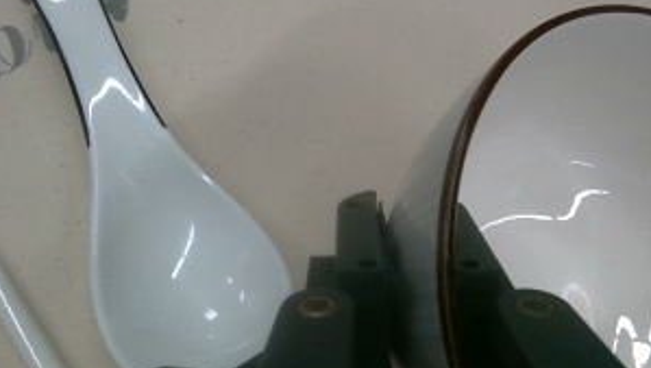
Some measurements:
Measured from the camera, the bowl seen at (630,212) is 15.1 cm away.
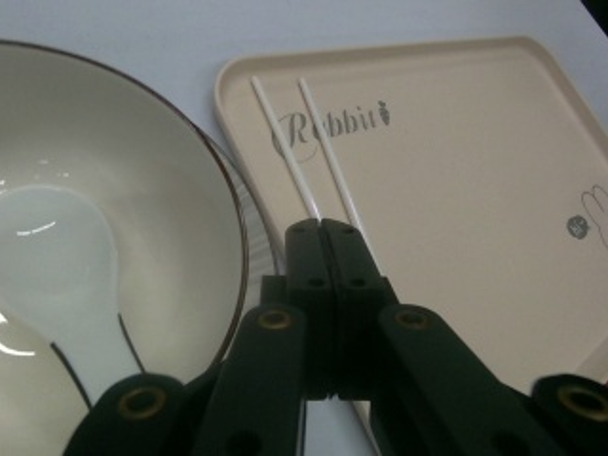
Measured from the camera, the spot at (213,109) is 22.0 cm away.
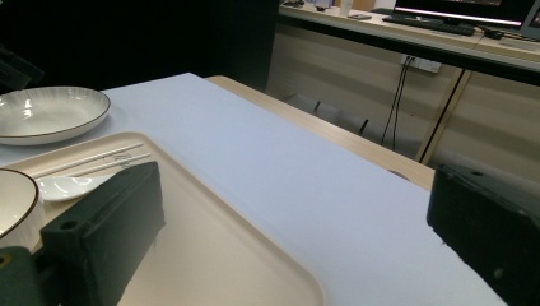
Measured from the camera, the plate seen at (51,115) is 46.8 cm away.
